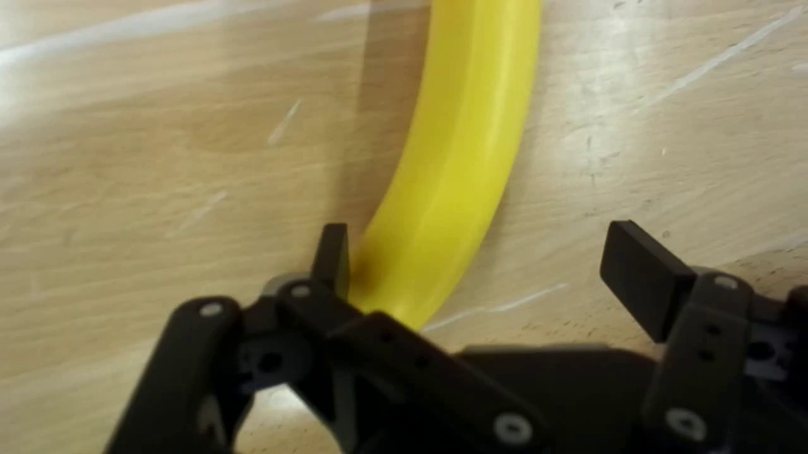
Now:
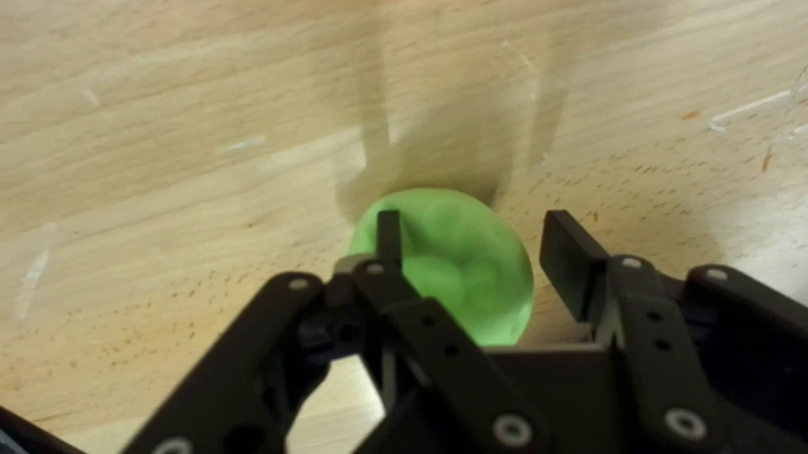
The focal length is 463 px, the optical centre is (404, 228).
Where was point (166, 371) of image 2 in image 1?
out of view
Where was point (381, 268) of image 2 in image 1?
on the gripper
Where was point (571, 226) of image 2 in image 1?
on the gripper
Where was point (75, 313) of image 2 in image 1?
out of view
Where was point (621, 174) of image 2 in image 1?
hidden
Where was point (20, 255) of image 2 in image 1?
out of view
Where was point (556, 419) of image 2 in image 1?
on the gripper
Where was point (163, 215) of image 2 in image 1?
out of view
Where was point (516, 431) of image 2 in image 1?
on the gripper
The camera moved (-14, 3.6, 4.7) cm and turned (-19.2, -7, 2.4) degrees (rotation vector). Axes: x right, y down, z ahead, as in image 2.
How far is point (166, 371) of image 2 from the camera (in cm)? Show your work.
In image 1: out of view, so can't triangulate
Depth by eye: about 21.7 cm
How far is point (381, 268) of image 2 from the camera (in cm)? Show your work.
In image 1: it moves with the camera, so can't triangulate
Depth by eye: about 12.0 cm
